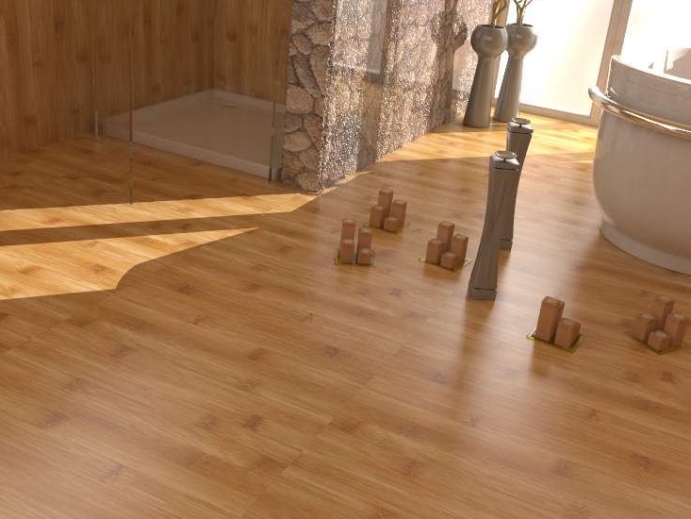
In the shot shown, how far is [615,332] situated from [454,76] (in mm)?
2275

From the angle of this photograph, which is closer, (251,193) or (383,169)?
(251,193)

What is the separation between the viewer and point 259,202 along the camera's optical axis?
327 centimetres

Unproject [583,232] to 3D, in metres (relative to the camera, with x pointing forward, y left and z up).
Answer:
(3.30, -0.94, 0.11)

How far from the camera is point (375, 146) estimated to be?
148 inches

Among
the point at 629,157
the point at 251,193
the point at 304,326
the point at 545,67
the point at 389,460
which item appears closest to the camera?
the point at 389,460

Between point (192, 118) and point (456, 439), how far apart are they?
8.79 ft

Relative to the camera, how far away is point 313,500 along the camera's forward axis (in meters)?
1.76

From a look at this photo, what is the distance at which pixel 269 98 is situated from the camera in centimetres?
453

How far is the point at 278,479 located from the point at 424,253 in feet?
4.37

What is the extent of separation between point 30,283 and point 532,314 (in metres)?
1.53

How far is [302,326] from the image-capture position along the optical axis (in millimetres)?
2421

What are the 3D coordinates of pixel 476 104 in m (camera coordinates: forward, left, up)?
(4.56, -0.72, 0.85)

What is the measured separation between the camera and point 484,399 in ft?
7.11

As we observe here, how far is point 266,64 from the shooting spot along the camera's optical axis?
4.46 meters

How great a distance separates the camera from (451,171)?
3854 millimetres

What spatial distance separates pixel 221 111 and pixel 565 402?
2739 mm

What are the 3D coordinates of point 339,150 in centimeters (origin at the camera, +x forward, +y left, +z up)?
(343, 2, 45)

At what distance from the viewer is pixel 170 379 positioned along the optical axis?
211cm

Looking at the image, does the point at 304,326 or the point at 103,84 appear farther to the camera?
the point at 103,84

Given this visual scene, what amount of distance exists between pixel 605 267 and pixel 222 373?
1533mm

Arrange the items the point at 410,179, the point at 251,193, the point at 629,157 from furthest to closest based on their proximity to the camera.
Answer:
1. the point at 410,179
2. the point at 251,193
3. the point at 629,157

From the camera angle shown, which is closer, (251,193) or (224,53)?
(251,193)
